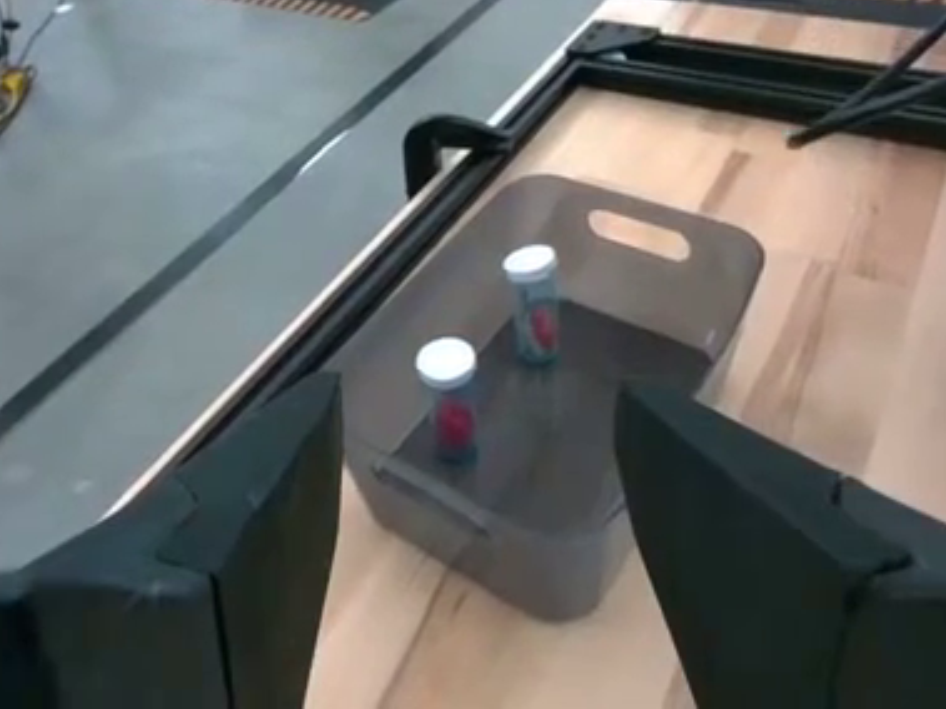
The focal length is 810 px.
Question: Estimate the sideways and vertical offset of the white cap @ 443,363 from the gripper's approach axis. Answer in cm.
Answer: 0.5 centimetres to the right, 11.3 centimetres down

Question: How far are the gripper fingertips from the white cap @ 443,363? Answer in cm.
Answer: 26.4 centimetres

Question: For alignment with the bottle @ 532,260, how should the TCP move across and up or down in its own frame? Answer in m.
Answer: 0.052 metres to the right, 0.083 metres down

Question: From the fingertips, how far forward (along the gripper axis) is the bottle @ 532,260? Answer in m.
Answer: 0.293 metres

